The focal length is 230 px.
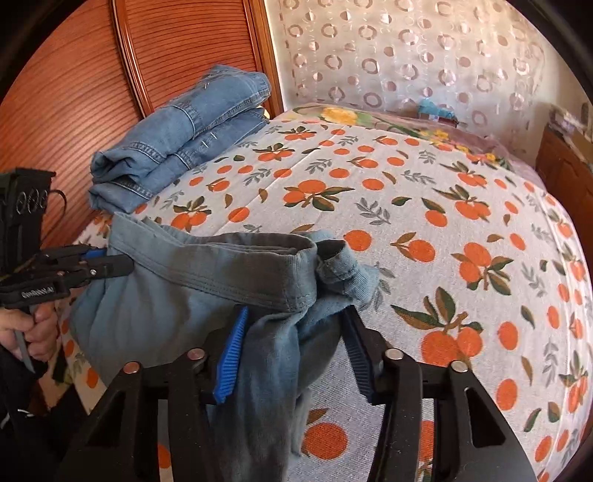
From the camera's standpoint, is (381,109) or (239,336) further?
(381,109)

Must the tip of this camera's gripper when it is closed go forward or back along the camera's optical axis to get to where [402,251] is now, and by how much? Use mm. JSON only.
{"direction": "forward", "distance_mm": 23}

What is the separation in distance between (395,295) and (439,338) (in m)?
0.040

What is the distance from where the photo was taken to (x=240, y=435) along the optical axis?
77 millimetres

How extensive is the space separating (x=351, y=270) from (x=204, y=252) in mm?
87

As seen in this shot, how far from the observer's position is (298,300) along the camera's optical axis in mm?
104

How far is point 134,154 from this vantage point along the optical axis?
0.668 ft

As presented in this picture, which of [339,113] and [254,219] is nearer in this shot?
[254,219]

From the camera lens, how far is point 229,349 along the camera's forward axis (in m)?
0.082

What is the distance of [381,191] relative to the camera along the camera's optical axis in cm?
19.9

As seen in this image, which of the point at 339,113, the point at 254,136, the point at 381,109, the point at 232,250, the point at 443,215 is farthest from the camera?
the point at 381,109

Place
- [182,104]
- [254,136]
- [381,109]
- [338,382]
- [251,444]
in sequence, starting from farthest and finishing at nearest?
[381,109] → [254,136] → [182,104] → [338,382] → [251,444]

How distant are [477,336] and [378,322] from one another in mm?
70

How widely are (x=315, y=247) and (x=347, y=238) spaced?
0.063m

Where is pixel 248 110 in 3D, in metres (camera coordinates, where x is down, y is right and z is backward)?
(-0.226, -0.074, -0.307)

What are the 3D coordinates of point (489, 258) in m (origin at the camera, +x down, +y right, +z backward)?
(0.005, 0.155, -0.133)

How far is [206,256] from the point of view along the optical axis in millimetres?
132

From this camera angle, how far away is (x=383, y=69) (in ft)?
4.272

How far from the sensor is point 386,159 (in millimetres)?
236

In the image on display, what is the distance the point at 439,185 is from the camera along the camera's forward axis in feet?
0.642

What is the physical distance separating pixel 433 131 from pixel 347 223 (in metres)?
1.123

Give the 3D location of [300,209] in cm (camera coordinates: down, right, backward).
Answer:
(-3.8, 0.5, -19.7)

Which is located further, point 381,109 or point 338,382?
point 381,109

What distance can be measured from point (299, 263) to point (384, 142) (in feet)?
0.823

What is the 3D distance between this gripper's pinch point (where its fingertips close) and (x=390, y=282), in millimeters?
64

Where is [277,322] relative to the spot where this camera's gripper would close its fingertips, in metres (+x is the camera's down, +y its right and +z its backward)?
(-0.003, -0.009, 0.025)

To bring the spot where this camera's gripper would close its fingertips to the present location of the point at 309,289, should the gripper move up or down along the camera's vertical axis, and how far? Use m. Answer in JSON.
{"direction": "up", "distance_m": 0.020}
